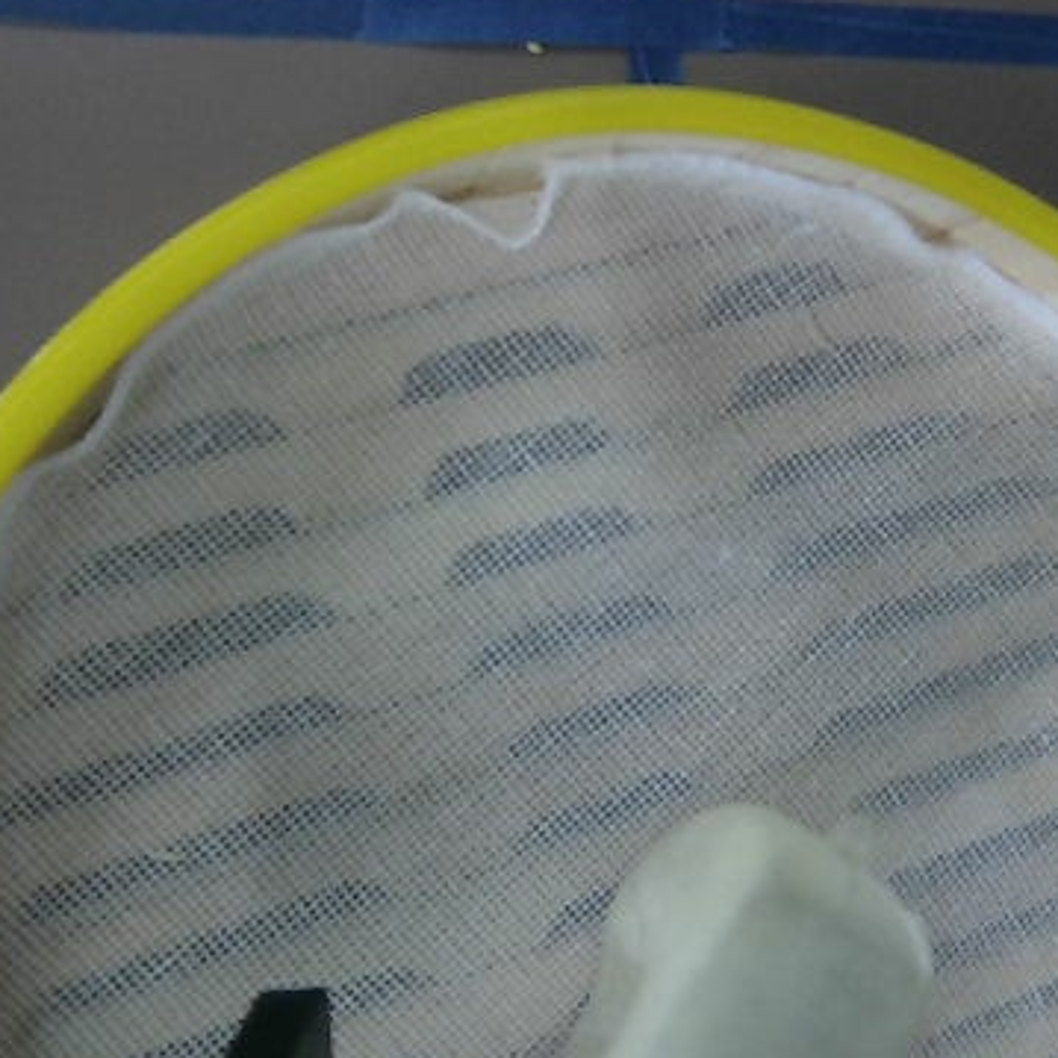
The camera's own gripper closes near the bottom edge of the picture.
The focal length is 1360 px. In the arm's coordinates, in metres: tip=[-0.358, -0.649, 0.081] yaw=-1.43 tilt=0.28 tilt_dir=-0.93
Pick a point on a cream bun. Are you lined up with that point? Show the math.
Cream bun: at (714, 991)
Where the gripper would land: (635, 912)
Offset right in the picture ≈ 0.011 m
Offset up in the picture ≈ -0.011 m
Picture right, in the arm's axes = (cos(yaw), sin(yaw)) = (cos(-1.43), sin(-1.43)) = (0.140, -0.990)
Picture up, in the arm's axes = (-sin(yaw), cos(yaw)) = (0.990, 0.140)
Move = offset right × picture right + offset up × picture up = 0.011 × (0.140, -0.990) + (-0.011) × (0.990, 0.140) = (-0.009, -0.012) m
Target = tip + move = (-0.358, -0.649) + (-0.009, -0.012) = (-0.367, -0.661) m
Distance to move = √((-0.009)² + (-0.012)²) = 0.015 m
Lined up (within 0.02 m)? 0.015 < 0.02, so yes
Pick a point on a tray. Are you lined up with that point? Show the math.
Tray: at (626, 110)
Where the gripper would land: (635, 912)
Offset right in the picture ≈ -0.007 m
Offset up in the picture ≈ 0.114 m
Picture right, in the arm's axes = (cos(yaw), sin(yaw)) = (cos(-1.43), sin(-1.43)) = (0.140, -0.990)
Picture up, in the arm's axes = (-sin(yaw), cos(yaw)) = (0.990, 0.140)
Move = offset right × picture right + offset up × picture up = -0.007 × (0.140, -0.990) + 0.114 × (0.990, 0.140) = (0.112, 0.023) m
Target = tip + move = (-0.358, -0.649) + (0.112, 0.023) = (-0.246, -0.626) m
Distance to move = √(0.112² + 0.023²) = 0.114 m
Lined up (within 0.02 m)? 0.114 ≥ 0.02, so no
